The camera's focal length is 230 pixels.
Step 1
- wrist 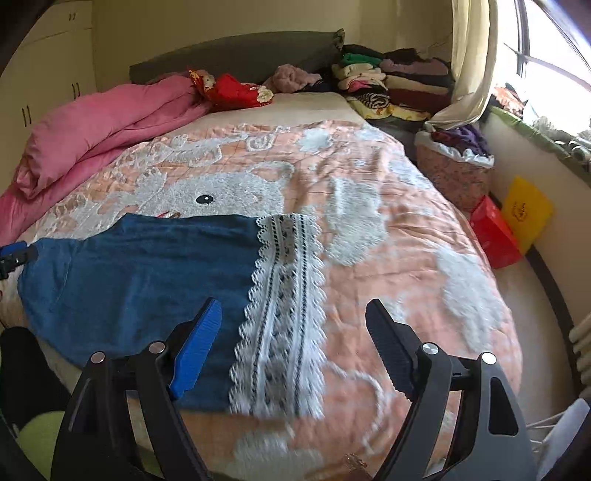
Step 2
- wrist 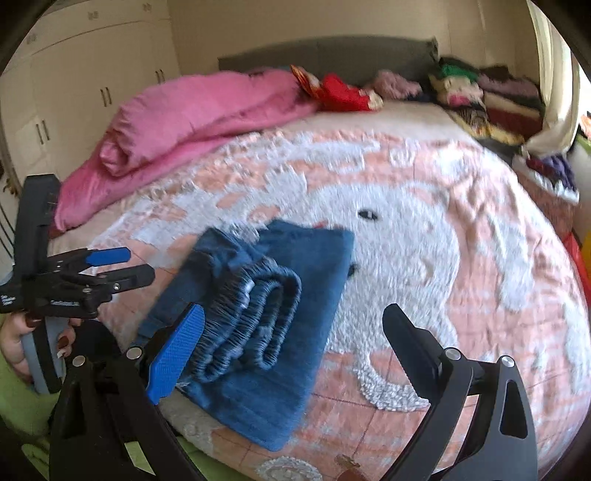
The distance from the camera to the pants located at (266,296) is 183 millimetres.
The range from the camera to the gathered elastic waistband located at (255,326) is 174 millimetres.
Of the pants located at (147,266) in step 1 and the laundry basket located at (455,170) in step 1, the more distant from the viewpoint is the laundry basket.
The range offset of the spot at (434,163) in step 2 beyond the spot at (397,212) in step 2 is 114 millimetres.
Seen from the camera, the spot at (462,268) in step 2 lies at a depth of 212 millimetres.
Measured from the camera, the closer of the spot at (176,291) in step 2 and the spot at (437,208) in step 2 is the spot at (176,291) in step 2.
